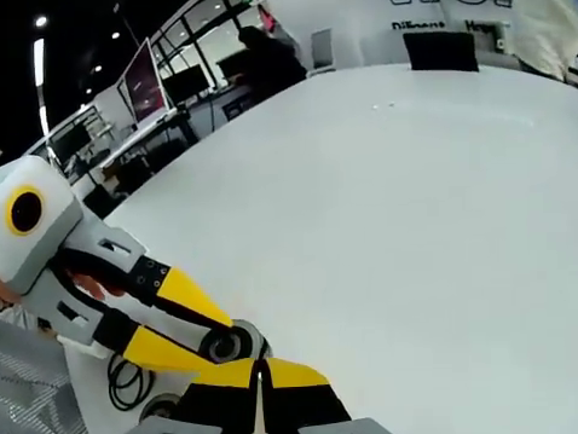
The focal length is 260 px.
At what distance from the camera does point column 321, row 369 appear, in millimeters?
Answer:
119 mm
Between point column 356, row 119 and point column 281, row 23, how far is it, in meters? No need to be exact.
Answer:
2.38 m
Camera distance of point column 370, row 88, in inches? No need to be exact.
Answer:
22 in
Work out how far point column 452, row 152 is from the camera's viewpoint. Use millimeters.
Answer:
236 mm
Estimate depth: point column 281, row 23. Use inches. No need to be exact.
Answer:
79 in
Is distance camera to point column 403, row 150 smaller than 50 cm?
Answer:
yes
